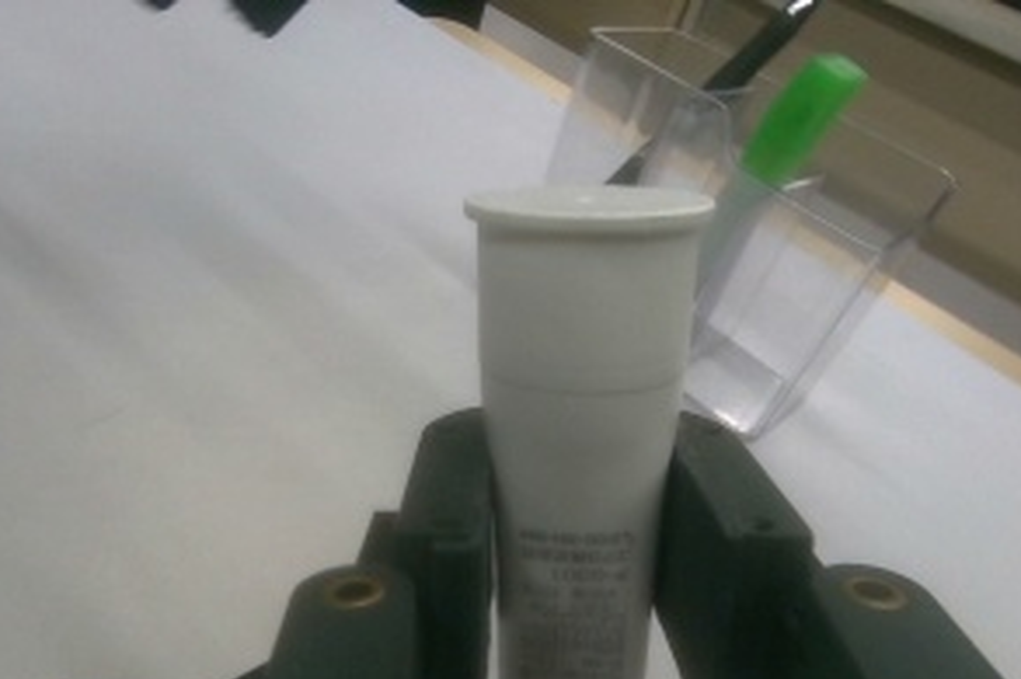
- How wide should I open the fingers to get around the green cap? I need it in m. Digits only.
= 0.018
- quick check: the green cap or the white cylindrical tube closer to cam?
= white cylindrical tube
